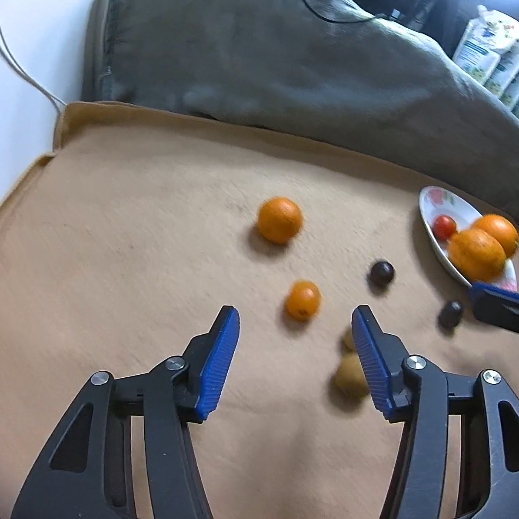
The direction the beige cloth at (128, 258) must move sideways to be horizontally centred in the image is right.
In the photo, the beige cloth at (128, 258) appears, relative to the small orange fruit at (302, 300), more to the left.
